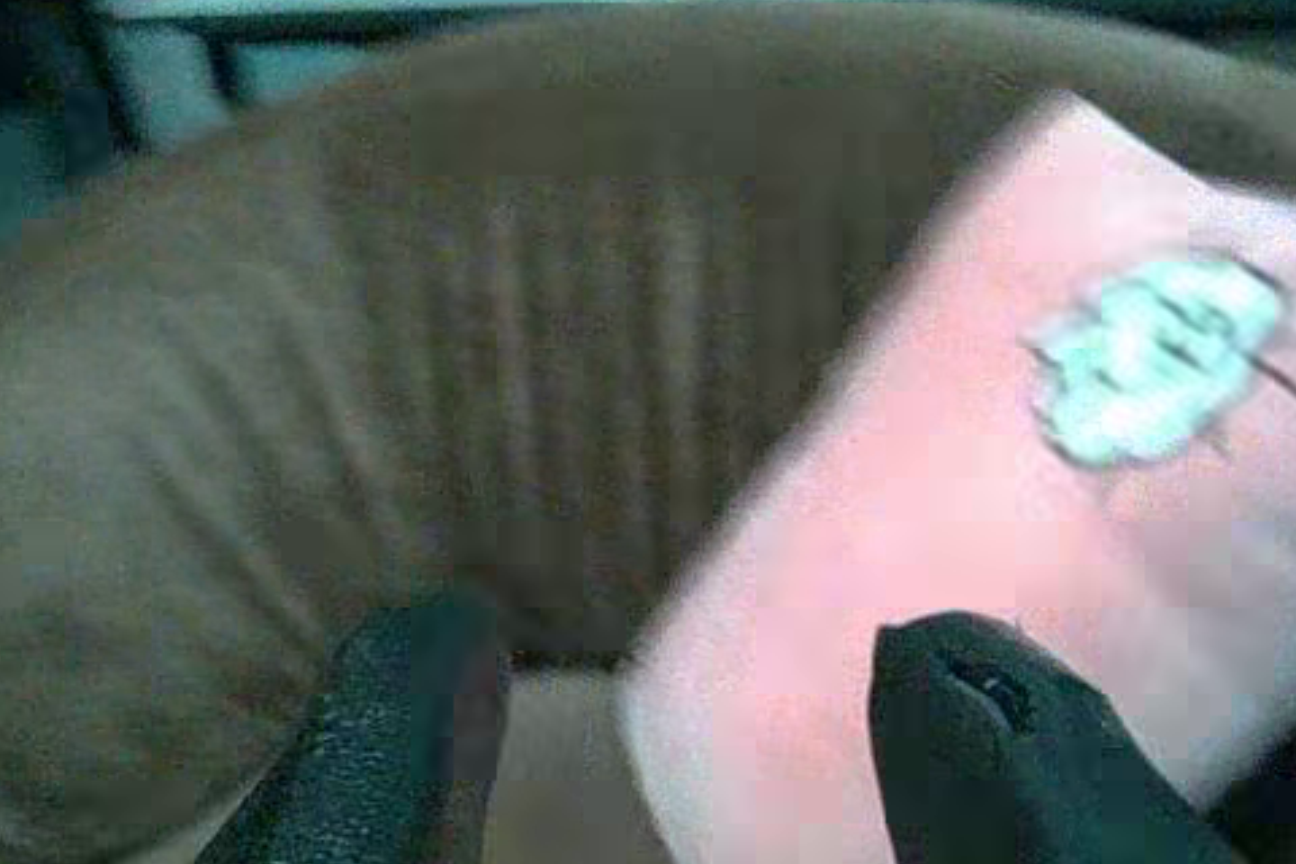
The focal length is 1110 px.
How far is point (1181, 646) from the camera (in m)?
0.367
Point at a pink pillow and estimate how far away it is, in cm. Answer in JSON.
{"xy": [1132, 422], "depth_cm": 37.9}
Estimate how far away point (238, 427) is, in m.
0.617
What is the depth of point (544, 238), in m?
0.623
